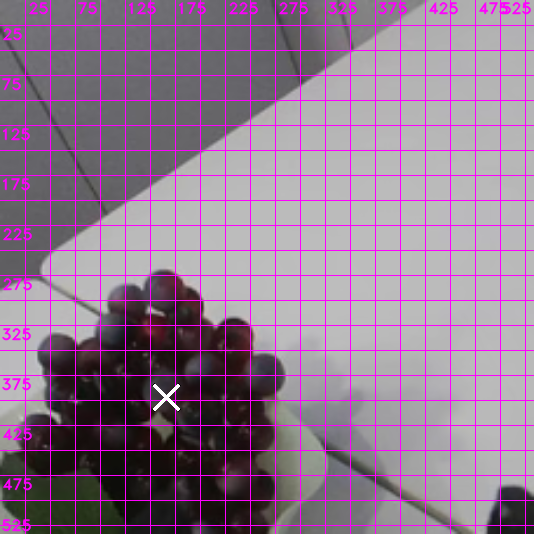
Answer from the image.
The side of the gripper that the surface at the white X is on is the left.
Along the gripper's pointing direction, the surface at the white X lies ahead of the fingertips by 19.5 centimeters.
